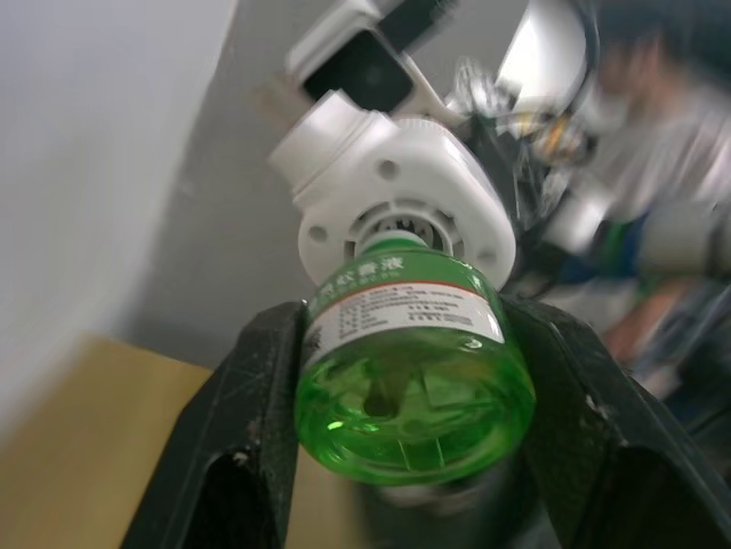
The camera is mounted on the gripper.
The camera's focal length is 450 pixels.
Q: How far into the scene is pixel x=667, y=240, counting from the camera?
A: approximately 29.4 cm
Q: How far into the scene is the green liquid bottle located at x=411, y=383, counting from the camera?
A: approximately 7.3 cm
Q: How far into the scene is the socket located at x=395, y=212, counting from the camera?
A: approximately 11.7 cm
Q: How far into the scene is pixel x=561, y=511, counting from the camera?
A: approximately 6.8 cm
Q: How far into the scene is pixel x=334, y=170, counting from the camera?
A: approximately 11.8 cm
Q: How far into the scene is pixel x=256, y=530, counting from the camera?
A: approximately 6.2 cm
